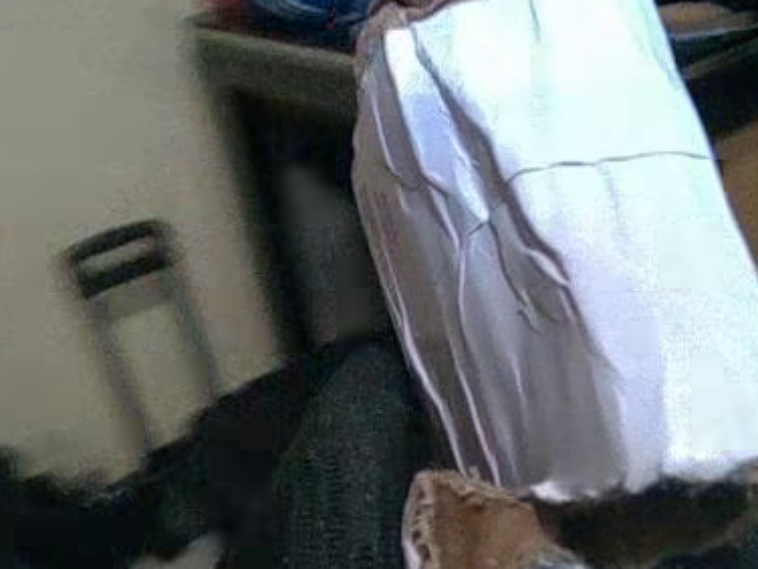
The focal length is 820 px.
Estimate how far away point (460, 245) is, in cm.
7.0
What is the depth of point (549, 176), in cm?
6.5
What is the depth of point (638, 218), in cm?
6.3
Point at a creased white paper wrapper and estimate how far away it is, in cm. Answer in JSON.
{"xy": [577, 301], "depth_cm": 6.1}
